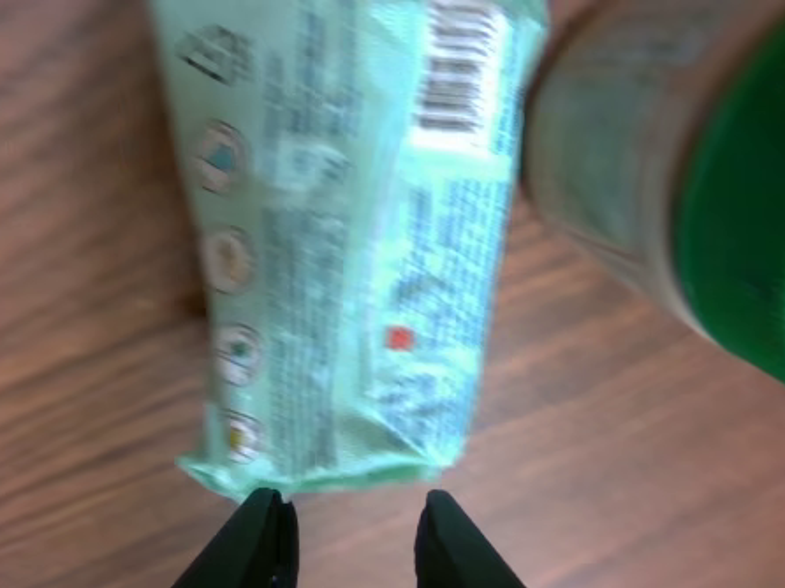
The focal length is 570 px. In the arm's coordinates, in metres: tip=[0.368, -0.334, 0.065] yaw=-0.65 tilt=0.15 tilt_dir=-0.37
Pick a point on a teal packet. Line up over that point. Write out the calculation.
Teal packet: at (345, 97)
Going straight down, the gripper lands at: (321, 421)
Gap right in the picture ≈ 0.005 m
Gap up in the picture ≈ 0.064 m
Picture right, in the arm's axes = (cos(yaw), sin(yaw)) = (cos(-0.65), sin(-0.65)) = (0.796, -0.605)
Picture up, in the arm's axes = (-sin(yaw), cos(yaw)) = (0.605, 0.796)
Move = gap right × picture right + gap up × picture up = 0.005 × (0.796, -0.605) + 0.064 × (0.605, 0.796) = (0.043, 0.048) m
Goal = tip + move = (0.368, -0.334) + (0.043, 0.048) = (0.411, -0.286) m
Distance to move = √(0.043² + 0.048²) = 0.064 m
Lined up to begin with (within 0.02 m)? 0.064 ≥ 0.02, so no
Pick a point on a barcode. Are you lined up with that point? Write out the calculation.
Barcode: at (467, 34)
Going straight down, the gripper lands at: (321, 421)
Gap right in the picture ≈ 0.027 m
Gap up in the picture ≈ 0.075 m
Picture right, in the arm's axes = (cos(yaw), sin(yaw)) = (cos(-0.65), sin(-0.65)) = (0.796, -0.605)
Picture up, in the arm's axes = (-sin(yaw), cos(yaw)) = (0.605, 0.796)
Move = gap right × picture right + gap up × picture up = 0.027 × (0.796, -0.605) + 0.075 × (0.605, 0.796) = (0.067, 0.043) m
Goal = tip + move = (0.368, -0.334) + (0.067, 0.043) = (0.435, -0.291) m
Distance to move = √(0.067² + 0.043²) = 0.080 m
Lined up (within 0.02 m)? 0.080 ≥ 0.02, so no
